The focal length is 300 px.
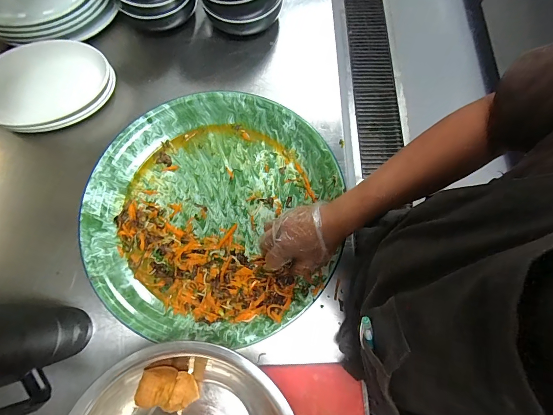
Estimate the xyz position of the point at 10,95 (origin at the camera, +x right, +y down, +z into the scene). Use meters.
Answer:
(-0.514, -0.216, 0.585)

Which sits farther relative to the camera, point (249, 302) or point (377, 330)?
point (249, 302)

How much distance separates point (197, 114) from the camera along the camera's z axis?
58.4 centimetres

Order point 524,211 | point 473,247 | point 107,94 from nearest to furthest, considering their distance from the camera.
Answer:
point 524,211
point 473,247
point 107,94

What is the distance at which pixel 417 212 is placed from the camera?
33.2 cm

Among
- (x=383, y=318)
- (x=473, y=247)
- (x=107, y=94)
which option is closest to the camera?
(x=473, y=247)

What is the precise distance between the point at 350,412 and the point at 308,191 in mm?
348

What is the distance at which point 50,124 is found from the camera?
60.1 centimetres

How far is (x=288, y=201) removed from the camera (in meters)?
0.543

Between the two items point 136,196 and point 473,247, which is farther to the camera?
point 136,196

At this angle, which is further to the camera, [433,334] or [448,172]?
[448,172]

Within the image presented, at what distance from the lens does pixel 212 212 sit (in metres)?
0.536

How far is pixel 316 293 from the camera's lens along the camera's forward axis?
1.523 ft

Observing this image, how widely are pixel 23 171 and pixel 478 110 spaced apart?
0.784 meters

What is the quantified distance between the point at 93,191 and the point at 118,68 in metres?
0.277

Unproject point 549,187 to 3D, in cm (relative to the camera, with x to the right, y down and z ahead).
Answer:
(18.2, -1.3, 20.1)

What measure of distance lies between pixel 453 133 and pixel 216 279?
397 millimetres

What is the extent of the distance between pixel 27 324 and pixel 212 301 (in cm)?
23.4

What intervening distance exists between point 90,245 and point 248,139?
0.330m

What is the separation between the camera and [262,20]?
593mm

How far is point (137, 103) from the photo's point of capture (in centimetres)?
64.3

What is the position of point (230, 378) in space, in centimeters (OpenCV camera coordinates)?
(-6.7, 24.8, 43.9)

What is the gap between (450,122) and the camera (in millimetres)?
392
